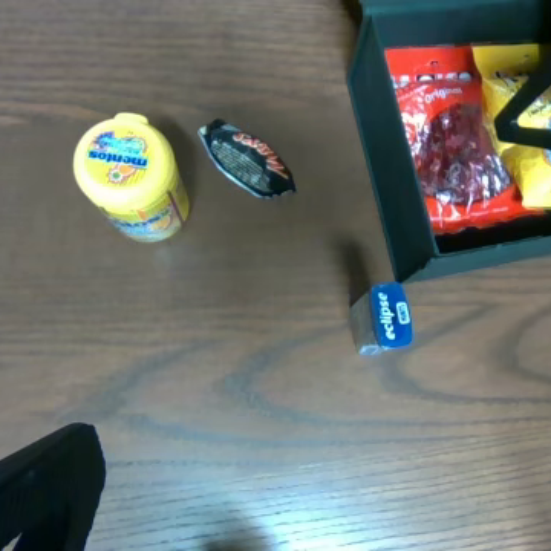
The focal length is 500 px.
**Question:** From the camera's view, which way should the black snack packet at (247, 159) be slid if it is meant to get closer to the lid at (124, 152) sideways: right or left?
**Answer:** Left.

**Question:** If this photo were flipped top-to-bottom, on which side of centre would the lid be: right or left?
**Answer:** Left.

